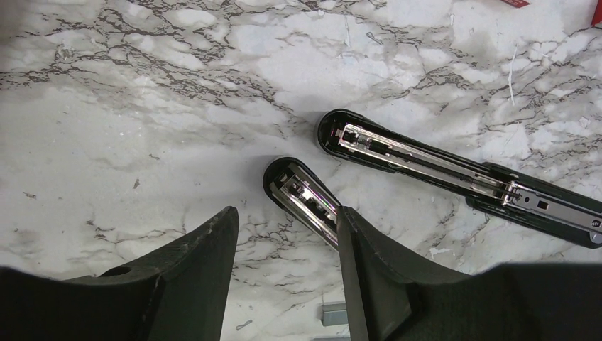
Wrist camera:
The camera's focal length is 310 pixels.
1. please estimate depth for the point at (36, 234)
17.6 centimetres
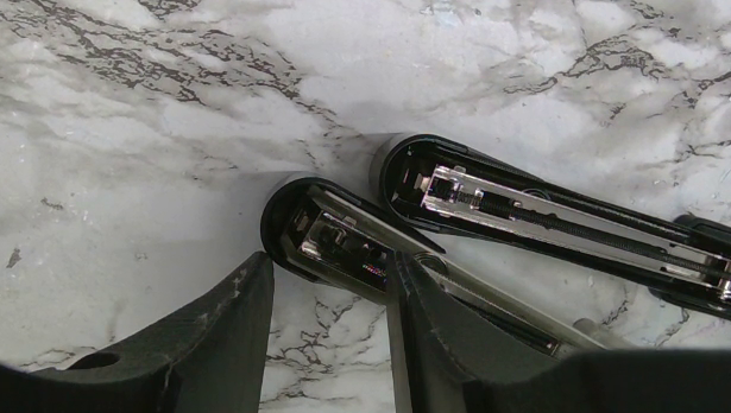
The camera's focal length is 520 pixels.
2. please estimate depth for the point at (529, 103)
18.1 centimetres
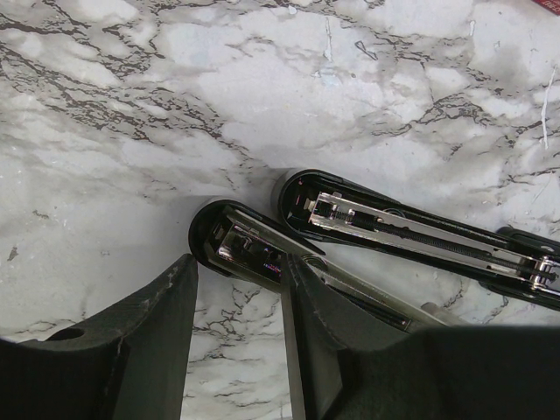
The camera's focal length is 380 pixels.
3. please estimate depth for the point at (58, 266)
15.0 centimetres
